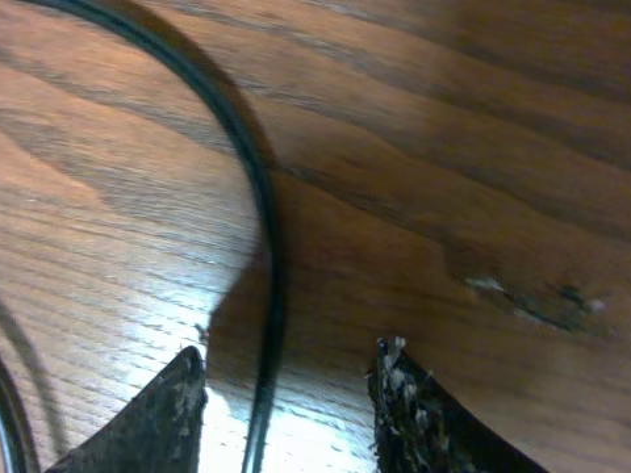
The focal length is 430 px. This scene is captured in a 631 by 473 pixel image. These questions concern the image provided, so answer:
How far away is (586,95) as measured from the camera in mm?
89

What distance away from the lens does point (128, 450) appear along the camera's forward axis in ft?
0.191

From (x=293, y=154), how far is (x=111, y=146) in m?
0.043

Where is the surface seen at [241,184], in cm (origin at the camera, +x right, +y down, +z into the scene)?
(-1.7, -1.2, 9.6)

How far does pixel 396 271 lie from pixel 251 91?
0.167 ft

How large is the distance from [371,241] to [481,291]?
2.6 cm

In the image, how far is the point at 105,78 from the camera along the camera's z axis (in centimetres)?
9.4

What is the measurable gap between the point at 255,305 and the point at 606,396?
0.257ft

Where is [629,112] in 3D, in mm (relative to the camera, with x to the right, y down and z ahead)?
(62, -25, 89)

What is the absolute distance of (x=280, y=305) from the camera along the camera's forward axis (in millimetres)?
99

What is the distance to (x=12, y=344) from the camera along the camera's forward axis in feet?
0.345

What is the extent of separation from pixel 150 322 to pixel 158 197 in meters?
0.031

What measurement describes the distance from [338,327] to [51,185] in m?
0.077

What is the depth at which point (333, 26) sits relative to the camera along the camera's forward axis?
90 millimetres

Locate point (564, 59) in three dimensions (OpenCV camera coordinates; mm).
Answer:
(49, -35, 88)

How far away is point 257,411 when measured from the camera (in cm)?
10.3

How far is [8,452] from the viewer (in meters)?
0.107

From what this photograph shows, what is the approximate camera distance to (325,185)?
0.094 m
